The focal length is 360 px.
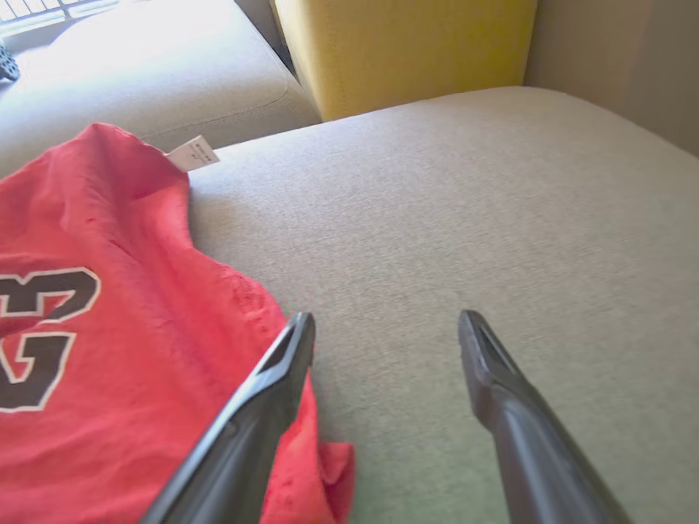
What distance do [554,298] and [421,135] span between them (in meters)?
0.196

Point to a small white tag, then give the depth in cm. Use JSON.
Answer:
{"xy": [191, 153], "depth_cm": 28.7}

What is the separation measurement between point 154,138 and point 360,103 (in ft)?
0.945

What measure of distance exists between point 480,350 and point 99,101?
680 mm

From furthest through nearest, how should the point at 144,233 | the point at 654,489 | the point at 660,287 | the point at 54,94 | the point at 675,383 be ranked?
the point at 54,94, the point at 144,233, the point at 660,287, the point at 675,383, the point at 654,489

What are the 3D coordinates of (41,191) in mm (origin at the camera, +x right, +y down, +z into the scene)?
(-204, -47, 250)

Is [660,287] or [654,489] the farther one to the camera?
[660,287]

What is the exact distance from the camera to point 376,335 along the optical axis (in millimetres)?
183

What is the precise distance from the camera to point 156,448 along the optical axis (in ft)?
0.505

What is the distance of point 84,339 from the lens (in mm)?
194

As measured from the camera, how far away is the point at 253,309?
18.3 centimetres

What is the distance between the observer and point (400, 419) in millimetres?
155

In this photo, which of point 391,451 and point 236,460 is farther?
point 391,451

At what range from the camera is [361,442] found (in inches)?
5.94

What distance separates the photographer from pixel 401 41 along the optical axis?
18.04 inches

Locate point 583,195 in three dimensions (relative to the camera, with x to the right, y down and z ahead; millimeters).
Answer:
(165, -47, 242)

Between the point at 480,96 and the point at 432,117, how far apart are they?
8.6cm

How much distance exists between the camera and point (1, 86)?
2.144m
